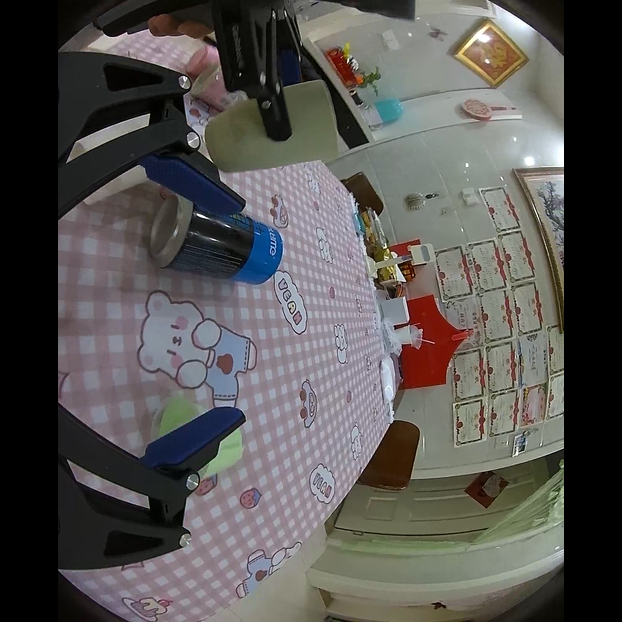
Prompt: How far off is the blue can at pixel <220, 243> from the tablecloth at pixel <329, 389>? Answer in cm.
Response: 31.1

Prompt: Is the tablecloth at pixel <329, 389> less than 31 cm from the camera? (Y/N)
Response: N

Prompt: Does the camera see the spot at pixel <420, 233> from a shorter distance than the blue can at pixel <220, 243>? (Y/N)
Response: N

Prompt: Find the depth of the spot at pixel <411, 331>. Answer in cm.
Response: 83.7

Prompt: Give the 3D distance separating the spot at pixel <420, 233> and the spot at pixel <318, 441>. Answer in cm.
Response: 120.8

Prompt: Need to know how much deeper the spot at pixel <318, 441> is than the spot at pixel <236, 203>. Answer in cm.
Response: 23.3

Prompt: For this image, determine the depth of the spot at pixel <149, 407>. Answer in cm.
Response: 14.3

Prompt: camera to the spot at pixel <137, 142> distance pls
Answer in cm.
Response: 4.2

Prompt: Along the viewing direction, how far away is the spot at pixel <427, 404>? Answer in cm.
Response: 112.7

